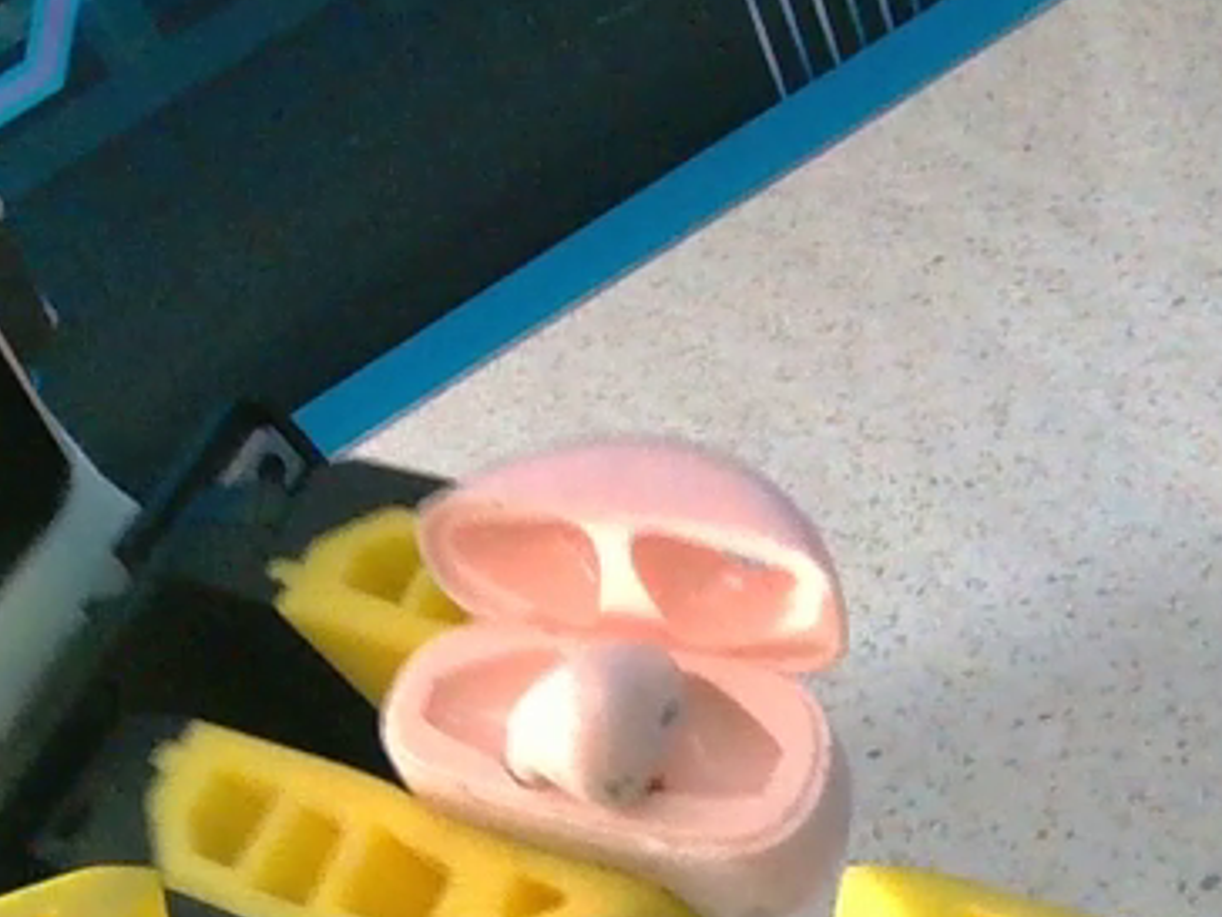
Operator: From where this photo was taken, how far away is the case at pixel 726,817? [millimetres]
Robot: 122 millimetres
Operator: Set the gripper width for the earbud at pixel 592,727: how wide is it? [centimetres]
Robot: 1.5 centimetres
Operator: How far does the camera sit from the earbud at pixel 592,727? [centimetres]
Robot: 12.1 centimetres
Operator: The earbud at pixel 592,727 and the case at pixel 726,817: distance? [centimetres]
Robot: 1.5 centimetres
